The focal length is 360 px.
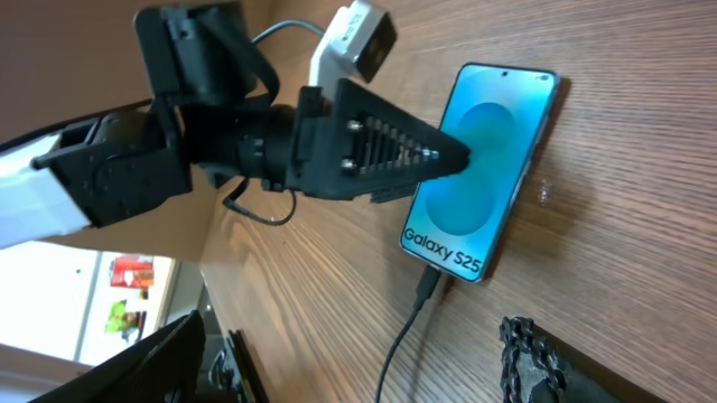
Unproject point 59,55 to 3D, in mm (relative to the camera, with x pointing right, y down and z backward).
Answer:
(-586, -289, -715)

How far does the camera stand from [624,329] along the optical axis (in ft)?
0.58

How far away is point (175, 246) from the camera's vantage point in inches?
34.71

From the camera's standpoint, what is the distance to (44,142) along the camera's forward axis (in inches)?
9.29

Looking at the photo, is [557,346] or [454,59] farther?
[454,59]

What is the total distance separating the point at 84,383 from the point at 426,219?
9.75 inches

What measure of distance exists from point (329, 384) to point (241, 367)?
0.21 m

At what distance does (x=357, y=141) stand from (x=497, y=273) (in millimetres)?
129

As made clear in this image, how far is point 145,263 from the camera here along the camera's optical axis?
215.0cm

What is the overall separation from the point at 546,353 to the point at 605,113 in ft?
0.59

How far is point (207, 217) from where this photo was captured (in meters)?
0.90

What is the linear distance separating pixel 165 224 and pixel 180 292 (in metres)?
1.48

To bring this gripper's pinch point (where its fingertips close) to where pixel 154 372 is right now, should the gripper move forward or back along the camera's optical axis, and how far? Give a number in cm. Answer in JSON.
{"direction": "back", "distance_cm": 2.3}

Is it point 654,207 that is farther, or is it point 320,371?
point 320,371

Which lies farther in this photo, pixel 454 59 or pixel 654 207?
pixel 454 59

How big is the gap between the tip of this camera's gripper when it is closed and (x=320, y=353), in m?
0.33

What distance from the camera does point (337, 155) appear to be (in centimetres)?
19.4

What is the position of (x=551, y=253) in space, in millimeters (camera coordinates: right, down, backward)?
(115, 31, -211)

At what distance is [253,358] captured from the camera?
53.7 centimetres

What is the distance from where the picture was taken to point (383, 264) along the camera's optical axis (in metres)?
0.33

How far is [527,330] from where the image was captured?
8.4 centimetres

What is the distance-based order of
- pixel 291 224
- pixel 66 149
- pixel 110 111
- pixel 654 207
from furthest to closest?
pixel 291 224 → pixel 110 111 → pixel 66 149 → pixel 654 207

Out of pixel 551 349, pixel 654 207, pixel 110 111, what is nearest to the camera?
pixel 551 349

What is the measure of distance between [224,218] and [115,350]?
2055 millimetres

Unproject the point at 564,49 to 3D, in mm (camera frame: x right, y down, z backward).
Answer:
(133, -96, -229)

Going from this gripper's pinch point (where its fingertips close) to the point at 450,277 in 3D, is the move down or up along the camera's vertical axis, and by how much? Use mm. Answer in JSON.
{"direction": "down", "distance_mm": 22}

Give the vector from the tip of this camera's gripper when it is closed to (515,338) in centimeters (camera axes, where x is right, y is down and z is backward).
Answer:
(4.1, 0.0, 0.4)
